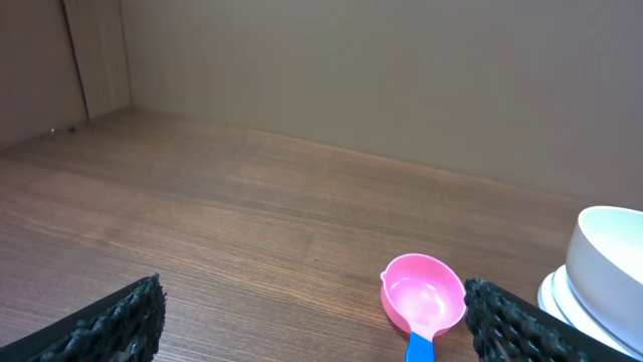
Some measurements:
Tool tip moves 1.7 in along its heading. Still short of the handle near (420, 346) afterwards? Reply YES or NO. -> YES
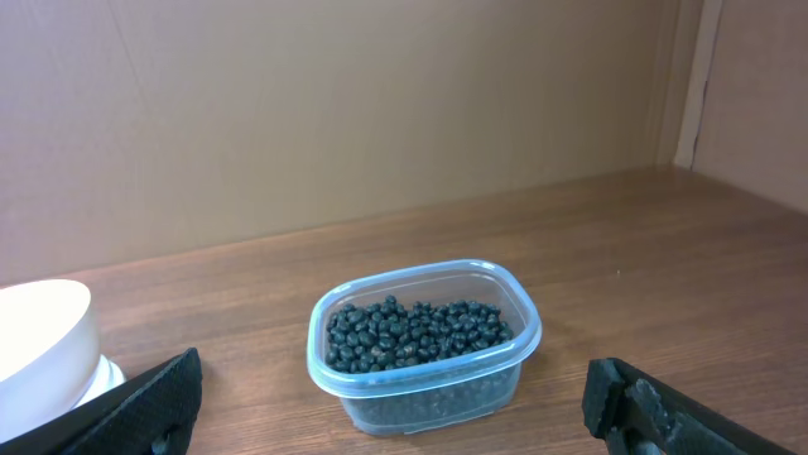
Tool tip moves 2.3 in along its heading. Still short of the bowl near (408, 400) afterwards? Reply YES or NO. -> YES
